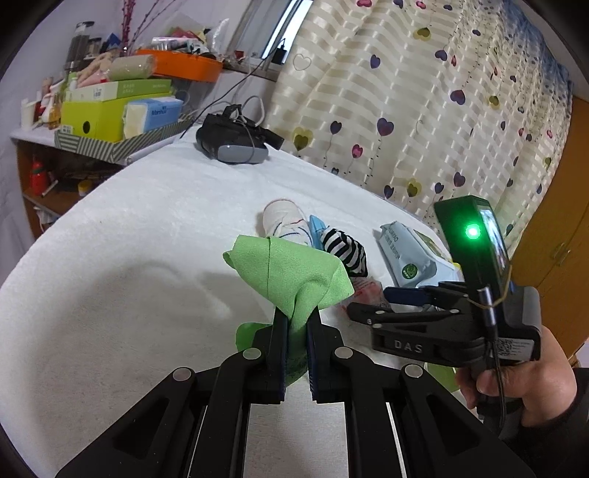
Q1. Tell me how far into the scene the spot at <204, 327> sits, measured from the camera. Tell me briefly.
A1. Depth: 15.4 centimetres.

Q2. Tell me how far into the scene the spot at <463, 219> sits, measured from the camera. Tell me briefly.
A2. Depth: 10.3 centimetres.

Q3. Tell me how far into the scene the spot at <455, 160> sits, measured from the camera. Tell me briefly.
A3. Depth: 65.0 centimetres.

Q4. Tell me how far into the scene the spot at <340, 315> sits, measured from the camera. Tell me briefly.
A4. Depth: 21.9 centimetres.

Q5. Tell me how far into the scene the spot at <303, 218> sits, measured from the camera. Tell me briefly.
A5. Depth: 24.7 centimetres.

